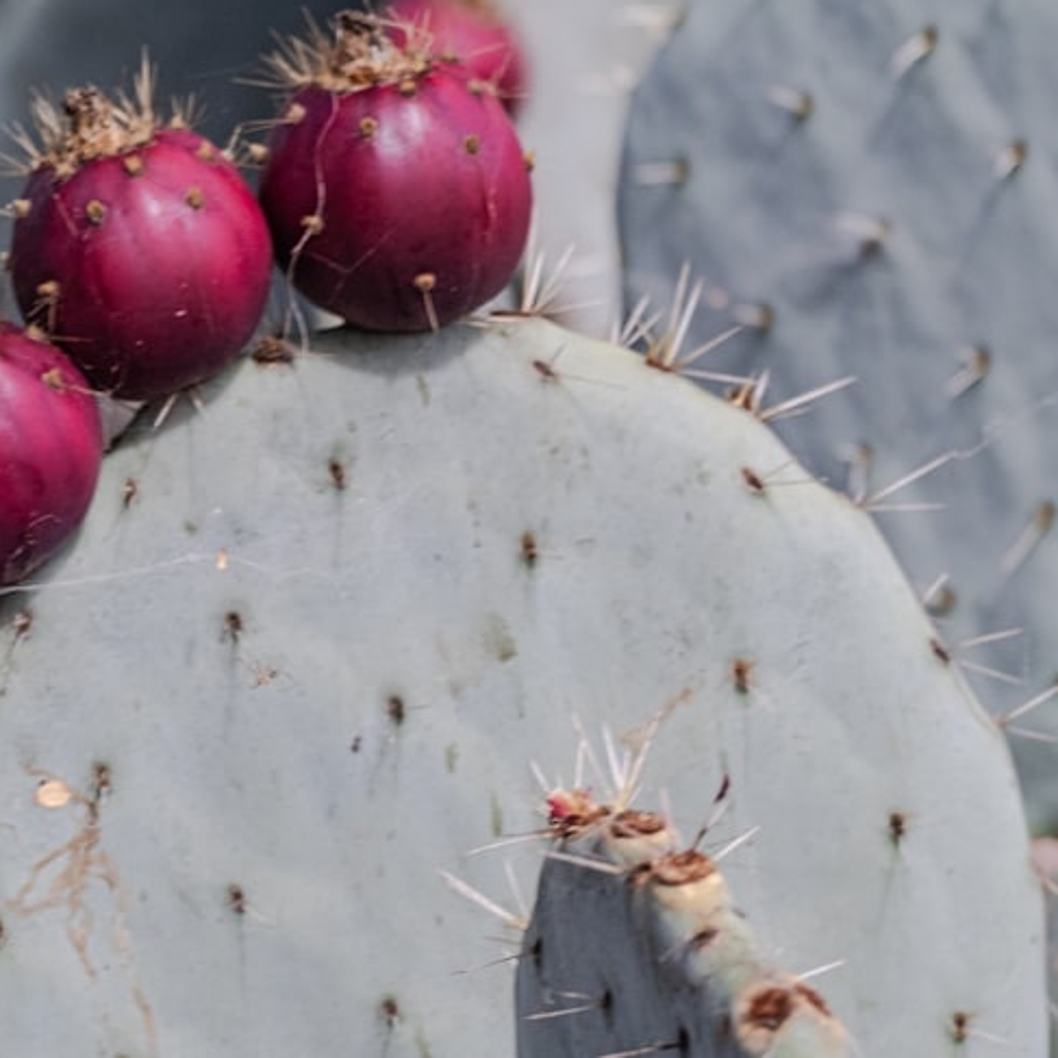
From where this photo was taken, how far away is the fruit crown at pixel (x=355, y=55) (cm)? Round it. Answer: 73 centimetres
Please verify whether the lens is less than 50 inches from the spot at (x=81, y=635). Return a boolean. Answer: true
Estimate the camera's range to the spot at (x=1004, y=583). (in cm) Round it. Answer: 87 centimetres
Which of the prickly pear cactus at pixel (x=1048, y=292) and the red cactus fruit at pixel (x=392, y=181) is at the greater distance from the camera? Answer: the prickly pear cactus
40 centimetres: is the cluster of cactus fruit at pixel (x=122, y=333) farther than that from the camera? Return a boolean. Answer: true
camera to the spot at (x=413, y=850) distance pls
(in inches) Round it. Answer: 29 inches
